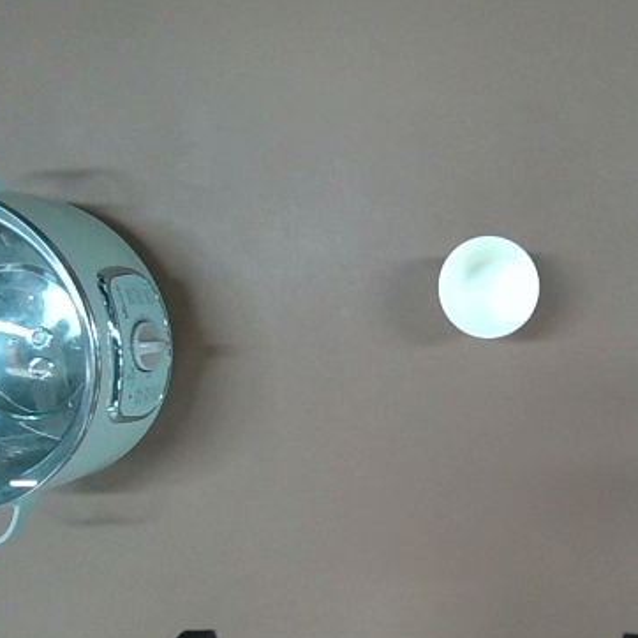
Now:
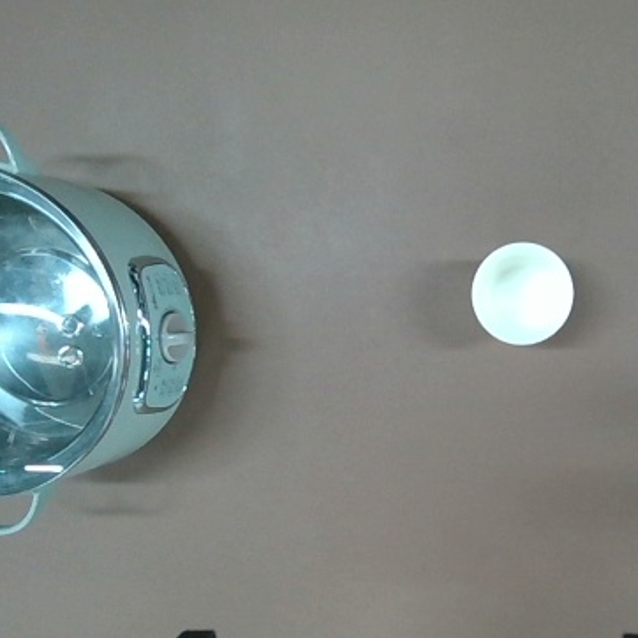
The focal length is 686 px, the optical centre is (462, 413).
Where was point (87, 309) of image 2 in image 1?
[63, 322]
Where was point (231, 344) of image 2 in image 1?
[208, 351]
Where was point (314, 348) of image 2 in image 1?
[289, 351]
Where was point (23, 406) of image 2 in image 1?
[4, 420]
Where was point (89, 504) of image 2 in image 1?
[75, 516]
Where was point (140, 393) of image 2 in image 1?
[114, 403]
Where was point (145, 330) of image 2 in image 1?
[116, 340]
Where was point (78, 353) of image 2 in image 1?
[49, 365]
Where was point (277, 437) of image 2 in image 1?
[257, 442]
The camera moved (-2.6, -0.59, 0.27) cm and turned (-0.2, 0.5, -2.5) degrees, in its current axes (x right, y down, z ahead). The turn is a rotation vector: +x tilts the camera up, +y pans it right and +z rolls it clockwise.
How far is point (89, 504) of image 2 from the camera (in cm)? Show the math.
Match in image 1: (75, 516)
Lens distortion: small
Corrected for the turn = (75, 516) rotated by (0.2, -0.5, 2.5) degrees = (63, 497)
Parallax in x = 63 − 89 = -26 px
Pixels from centre = 63 − 462 = -399 px
Depth = (focal length × move right − pixels from centre × move ahead) ÷ parallax = (686 × (-2.6) − (-399) × 0.27) ÷ (-26) = (-1783.6 − (-107.73)) ÷ (-26) = -1675.87 ÷ (-26) = 64.5 cm
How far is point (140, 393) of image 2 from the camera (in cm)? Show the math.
Match in image 1: (114, 403)
Lens distortion: small
Corrected for the turn = (114, 403) rotated by (0.2, -0.5, 2.5) degrees = (107, 385)
Parallax in x = 107 − 140 = -33 px
Pixels from centre = 107 − 462 = -355 px
Depth = (focal length × move right − pixels from centre × move ahead) ÷ parallax = (686 × (-2.6) − (-355) × 0.27) ÷ (-33) = (-1783.6 − (-95.85)) ÷ (-33) = -1687.75 ÷ (-33) = 51.1 cm
